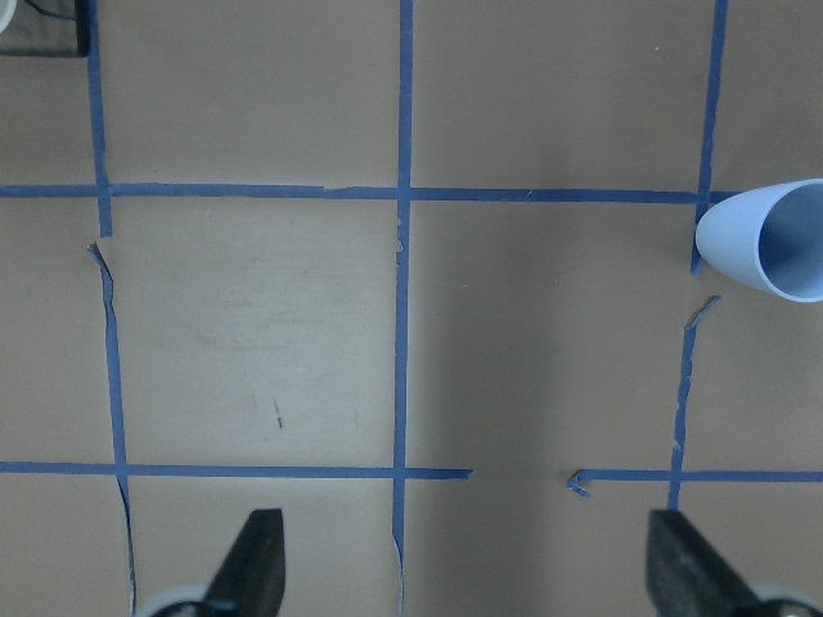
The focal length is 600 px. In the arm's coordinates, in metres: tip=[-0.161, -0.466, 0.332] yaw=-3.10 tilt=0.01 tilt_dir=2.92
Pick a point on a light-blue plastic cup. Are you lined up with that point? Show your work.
Light-blue plastic cup: at (776, 234)
Where the gripper would land: (427, 332)
Offset right in the image ≈ 0.274 m
Offset up in the image ≈ 0.076 m
Image right, in the arm's axes = (cos(yaw), sin(yaw)) = (cos(-3.10), sin(-3.10)) = (-0.999, -0.042)
Image up, in the arm's axes = (-sin(yaw), cos(yaw)) = (0.042, -0.999)
Move = offset right * image right + offset up * image up = 0.274 * (-0.999, -0.042) + 0.076 * (0.042, -0.999) = (-0.271, -0.087) m
New position = tip + move = (-0.161, -0.466) + (-0.271, -0.087) = (-0.432, -0.553) m
Distance to move = sqrt((-0.271)^2 + (-0.087)^2) = 0.285 m
Lined up (within 0.02 m)? 0.285 >= 0.02, so no
